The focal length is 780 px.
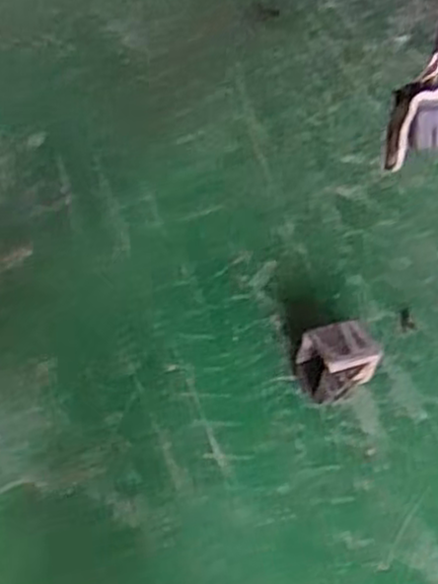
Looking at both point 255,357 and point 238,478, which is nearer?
point 238,478

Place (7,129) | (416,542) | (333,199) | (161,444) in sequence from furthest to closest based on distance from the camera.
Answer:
(7,129) → (333,199) → (161,444) → (416,542)

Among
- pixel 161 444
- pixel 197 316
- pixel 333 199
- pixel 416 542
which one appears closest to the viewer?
pixel 416 542

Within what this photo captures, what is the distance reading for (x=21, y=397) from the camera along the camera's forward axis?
0.576 m

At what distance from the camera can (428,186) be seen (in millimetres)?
678

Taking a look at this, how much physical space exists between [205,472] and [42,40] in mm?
517

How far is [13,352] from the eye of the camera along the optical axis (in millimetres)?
601

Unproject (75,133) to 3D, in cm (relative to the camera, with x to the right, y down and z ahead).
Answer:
(-13.7, -15.0, 76.1)

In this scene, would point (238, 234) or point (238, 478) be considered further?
point (238, 234)

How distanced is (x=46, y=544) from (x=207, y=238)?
283 mm

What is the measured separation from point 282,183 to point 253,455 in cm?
26.0

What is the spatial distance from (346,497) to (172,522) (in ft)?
0.389

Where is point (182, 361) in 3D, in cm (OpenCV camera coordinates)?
(-2.7, 5.3, 58.7)

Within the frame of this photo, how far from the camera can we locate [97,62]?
32.49 inches

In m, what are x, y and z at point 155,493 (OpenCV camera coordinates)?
(-0.043, 0.137, 0.522)

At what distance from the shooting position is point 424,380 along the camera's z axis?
0.566 metres

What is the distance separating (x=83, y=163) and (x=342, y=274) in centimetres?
26.6

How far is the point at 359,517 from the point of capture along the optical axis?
0.505 meters

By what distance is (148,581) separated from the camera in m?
0.486

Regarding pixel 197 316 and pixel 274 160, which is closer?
pixel 197 316

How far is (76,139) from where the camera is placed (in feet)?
2.473

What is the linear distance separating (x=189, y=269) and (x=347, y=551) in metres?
0.263

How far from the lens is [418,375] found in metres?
0.568
